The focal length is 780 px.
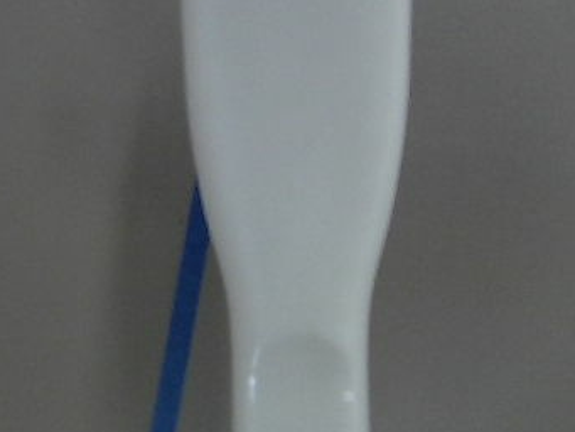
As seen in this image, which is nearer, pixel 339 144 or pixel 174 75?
pixel 339 144

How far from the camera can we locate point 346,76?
12.8 centimetres

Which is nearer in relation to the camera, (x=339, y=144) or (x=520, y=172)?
(x=339, y=144)

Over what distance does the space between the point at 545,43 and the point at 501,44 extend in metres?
0.017

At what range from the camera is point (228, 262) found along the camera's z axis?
5.25 inches

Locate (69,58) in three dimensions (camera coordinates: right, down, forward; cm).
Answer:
(-9.1, -6.6, 31.9)

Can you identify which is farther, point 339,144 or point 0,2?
point 0,2

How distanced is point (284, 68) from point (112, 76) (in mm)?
208

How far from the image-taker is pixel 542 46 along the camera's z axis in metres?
0.319

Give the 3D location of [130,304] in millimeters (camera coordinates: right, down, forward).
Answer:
(-65, 37, 323)

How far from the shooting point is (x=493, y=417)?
324 millimetres

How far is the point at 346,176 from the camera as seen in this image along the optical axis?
13.0 centimetres

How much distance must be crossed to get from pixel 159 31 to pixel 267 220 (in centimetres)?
21.0

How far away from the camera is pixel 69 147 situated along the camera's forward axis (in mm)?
321

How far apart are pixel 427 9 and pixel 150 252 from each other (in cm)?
15.1

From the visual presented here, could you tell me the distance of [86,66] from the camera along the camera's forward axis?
0.319 metres

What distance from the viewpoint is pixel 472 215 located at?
321mm

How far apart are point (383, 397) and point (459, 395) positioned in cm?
3.0

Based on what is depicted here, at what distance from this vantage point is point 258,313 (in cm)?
13.3

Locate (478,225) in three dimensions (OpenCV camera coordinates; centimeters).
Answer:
(7.6, 0.3, 32.2)

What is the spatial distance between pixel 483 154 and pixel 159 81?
0.135 meters
